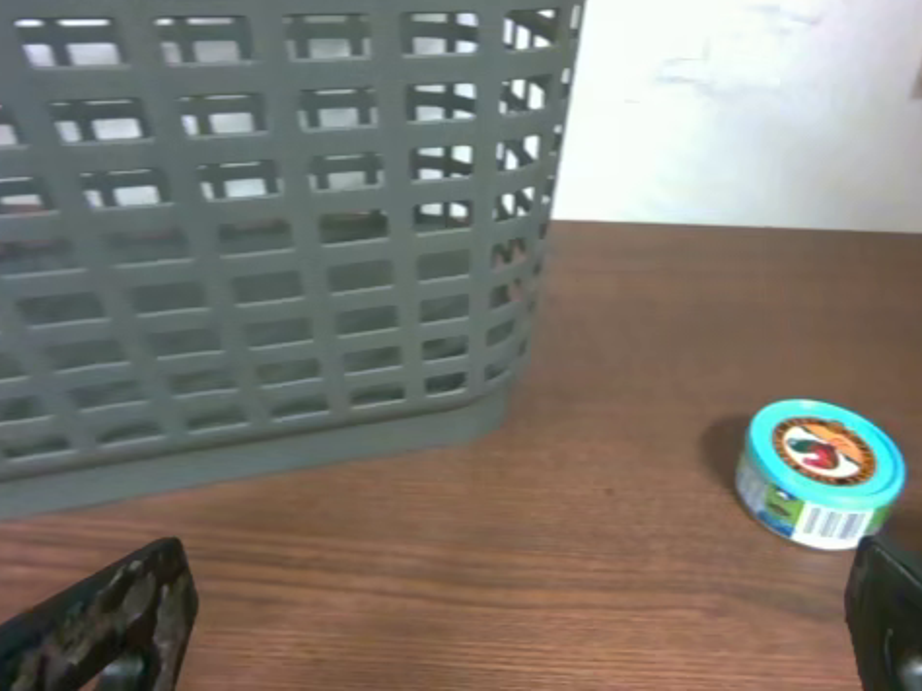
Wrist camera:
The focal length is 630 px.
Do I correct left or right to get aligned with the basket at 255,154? left
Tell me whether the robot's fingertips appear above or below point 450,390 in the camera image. below
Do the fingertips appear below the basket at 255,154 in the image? yes
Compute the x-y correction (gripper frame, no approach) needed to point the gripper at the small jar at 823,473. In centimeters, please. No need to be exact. 14 cm to the right / 11 cm down
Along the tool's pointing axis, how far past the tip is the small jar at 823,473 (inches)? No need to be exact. 7 in
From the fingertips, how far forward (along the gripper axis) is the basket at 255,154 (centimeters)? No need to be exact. 15 cm
